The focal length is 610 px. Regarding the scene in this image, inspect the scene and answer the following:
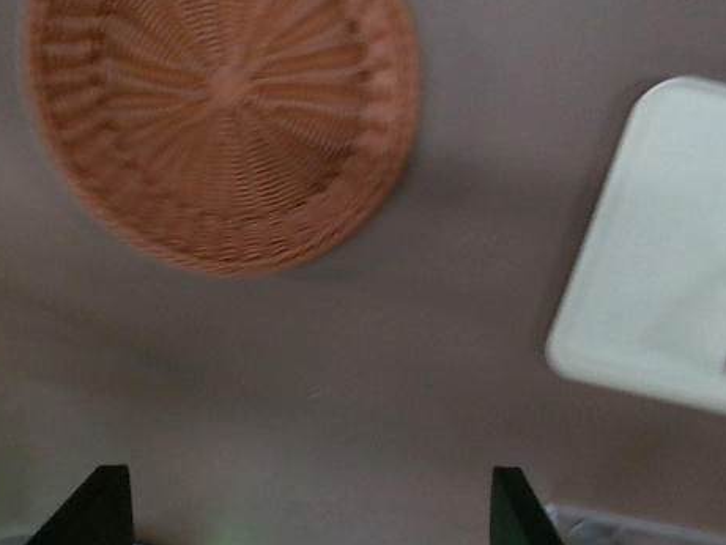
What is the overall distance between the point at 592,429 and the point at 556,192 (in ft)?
0.78

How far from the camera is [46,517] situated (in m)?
0.69

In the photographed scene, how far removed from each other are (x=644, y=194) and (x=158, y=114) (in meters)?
0.40

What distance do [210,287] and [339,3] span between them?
27.1 cm

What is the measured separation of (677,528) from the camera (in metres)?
0.61

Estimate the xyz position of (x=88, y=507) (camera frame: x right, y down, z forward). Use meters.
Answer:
(-0.056, 0.049, 0.125)

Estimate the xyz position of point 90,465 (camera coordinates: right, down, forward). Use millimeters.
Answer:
(-296, 210, 658)

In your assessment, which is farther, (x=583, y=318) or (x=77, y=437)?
(x=77, y=437)

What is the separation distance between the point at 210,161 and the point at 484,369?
30.8cm

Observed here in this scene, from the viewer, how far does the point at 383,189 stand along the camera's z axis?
18.45 inches

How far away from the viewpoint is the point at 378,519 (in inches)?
25.44

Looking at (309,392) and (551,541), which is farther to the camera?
(309,392)

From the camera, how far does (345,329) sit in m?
0.57

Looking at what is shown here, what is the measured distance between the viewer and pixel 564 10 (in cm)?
45.4

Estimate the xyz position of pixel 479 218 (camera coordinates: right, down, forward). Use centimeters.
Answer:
(9.8, -4.6, 51.7)

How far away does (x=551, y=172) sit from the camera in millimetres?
498

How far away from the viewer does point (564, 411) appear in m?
0.58

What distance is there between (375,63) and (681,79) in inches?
9.09

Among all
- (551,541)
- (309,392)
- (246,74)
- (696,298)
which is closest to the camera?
(551,541)

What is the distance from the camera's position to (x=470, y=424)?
592mm

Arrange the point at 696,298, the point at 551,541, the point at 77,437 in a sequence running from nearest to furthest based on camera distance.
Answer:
1. the point at 551,541
2. the point at 696,298
3. the point at 77,437

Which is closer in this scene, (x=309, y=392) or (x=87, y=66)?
(x=87, y=66)

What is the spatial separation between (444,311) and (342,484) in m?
0.23
